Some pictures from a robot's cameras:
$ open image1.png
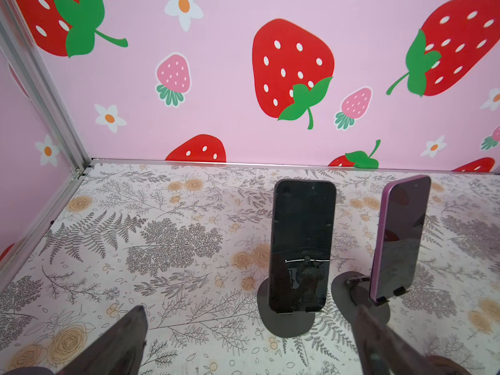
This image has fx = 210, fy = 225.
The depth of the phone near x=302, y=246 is 23.8 cm.
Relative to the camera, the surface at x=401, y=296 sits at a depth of 32.5 cm.
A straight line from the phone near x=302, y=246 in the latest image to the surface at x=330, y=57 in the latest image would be 38.6 cm long.
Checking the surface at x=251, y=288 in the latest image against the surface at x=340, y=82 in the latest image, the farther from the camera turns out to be the surface at x=340, y=82 in the latest image.
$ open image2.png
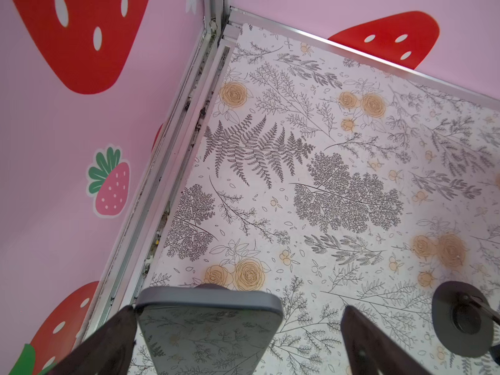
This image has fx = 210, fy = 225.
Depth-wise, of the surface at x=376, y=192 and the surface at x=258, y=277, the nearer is the surface at x=258, y=277.
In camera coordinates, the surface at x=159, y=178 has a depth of 30.3 cm.
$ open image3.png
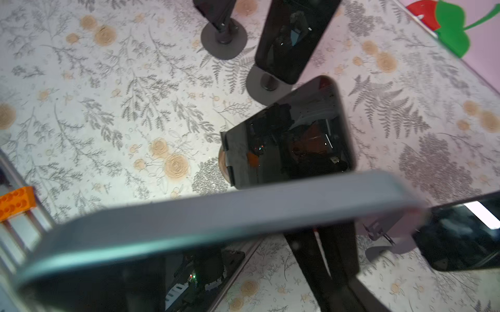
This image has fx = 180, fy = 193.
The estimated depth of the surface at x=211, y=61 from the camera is 32.0 cm.
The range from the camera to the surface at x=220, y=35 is 32.2 cm.
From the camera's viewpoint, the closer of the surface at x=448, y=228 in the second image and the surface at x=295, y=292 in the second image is the surface at x=295, y=292 in the second image.
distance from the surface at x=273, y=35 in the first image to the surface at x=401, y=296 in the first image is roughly 48.2 cm
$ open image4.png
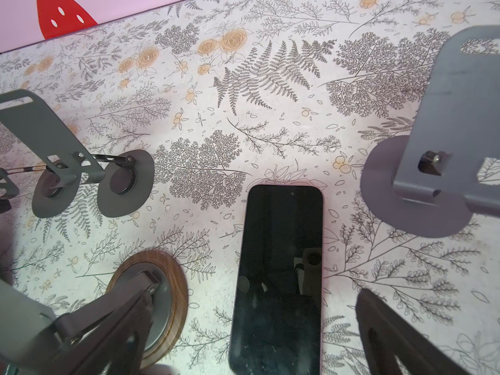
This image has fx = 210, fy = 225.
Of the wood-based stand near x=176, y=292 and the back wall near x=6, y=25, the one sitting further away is the back wall.
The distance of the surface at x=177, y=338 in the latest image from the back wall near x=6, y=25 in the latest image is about 72.7 cm.
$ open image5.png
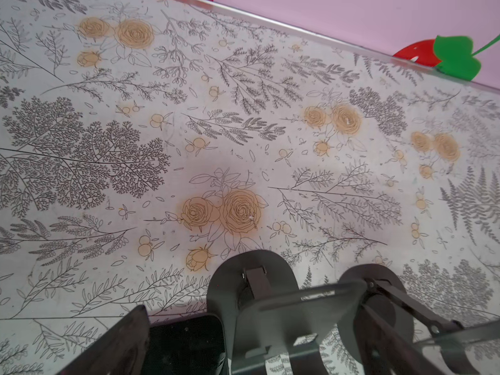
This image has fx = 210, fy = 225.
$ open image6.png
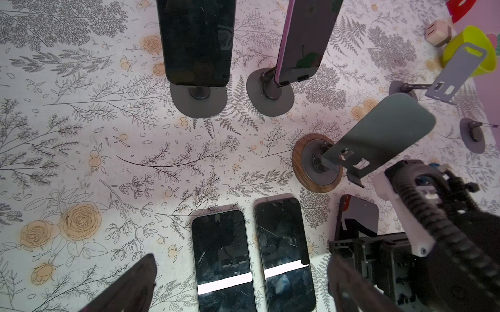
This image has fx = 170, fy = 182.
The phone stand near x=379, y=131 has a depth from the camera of 19.1 cm.
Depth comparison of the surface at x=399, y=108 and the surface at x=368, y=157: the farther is the surface at x=368, y=157.
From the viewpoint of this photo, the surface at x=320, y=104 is 31.9 cm away.
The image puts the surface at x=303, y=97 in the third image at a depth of 13.6 cm.
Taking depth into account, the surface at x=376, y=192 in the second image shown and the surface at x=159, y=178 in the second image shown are 31.3 cm apart.
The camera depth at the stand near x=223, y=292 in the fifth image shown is 17.9 cm.
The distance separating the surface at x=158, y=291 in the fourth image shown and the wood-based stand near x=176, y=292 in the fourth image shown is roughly 1.7 cm.
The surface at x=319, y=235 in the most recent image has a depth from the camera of 27.2 cm.
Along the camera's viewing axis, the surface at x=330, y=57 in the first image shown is 43.8 cm out.
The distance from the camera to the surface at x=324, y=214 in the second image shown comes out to 28.9 cm.
